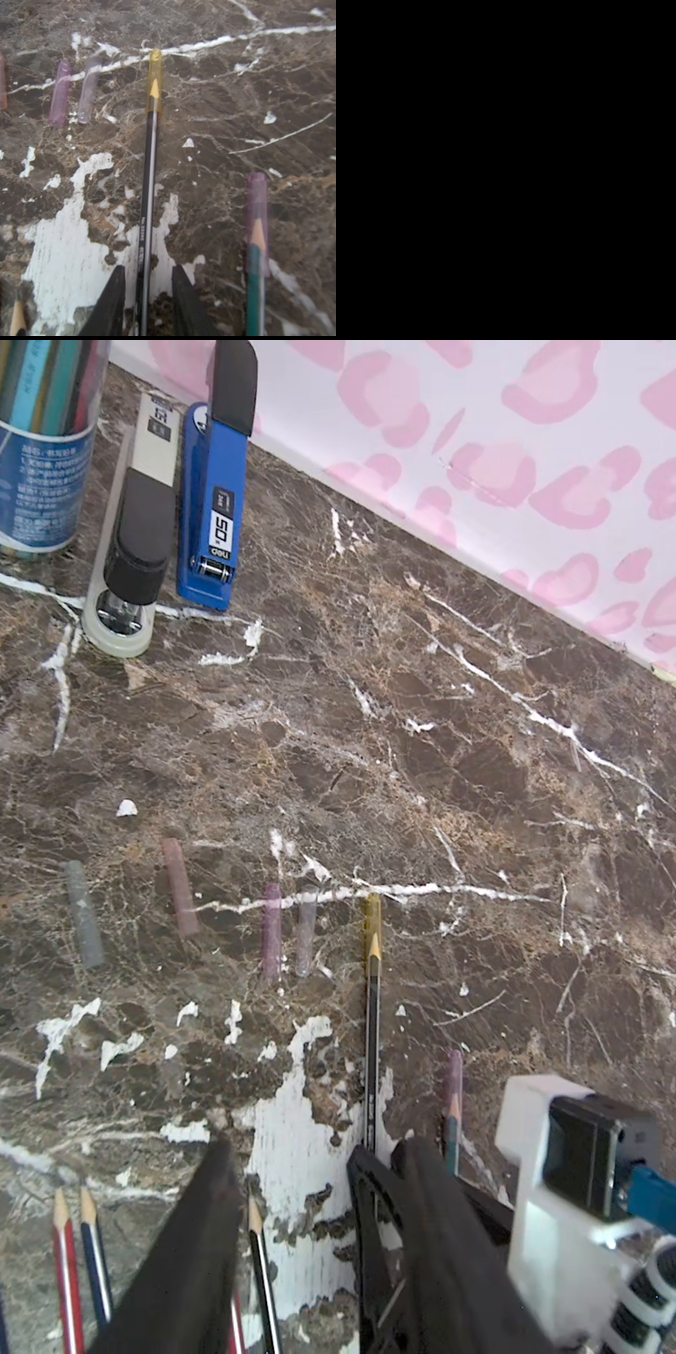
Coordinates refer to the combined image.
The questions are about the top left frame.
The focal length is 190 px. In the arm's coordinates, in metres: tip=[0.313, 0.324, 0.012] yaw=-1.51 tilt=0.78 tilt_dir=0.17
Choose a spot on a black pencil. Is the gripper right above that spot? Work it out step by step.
Black pencil: at (149, 174)
Going straight down, the gripper lands at: (148, 275)
Error right in the picture ≈ 0.001 m
Error up in the picture ≈ 0.049 m
Picture right, in the arm's axes = (cos(yaw), sin(yaw)) = (cos(-1.51), sin(-1.51)) = (0.061, -0.998)
Picture up, in the arm's axes = (-sin(yaw), cos(yaw)) = (0.998, 0.061)
Move = error right × picture right + error up × picture up = 0.001 × (0.061, -0.998) + 0.049 × (0.998, 0.061) = (0.049, 0.002) m
Goal = tip + move = (0.313, 0.324) + (0.049, 0.002) = (0.362, 0.326) m
Distance to move = √(0.049² + 0.002²) = 0.049 m
Lined up (within 0.02 m)? 0.049 ≥ 0.02, so no
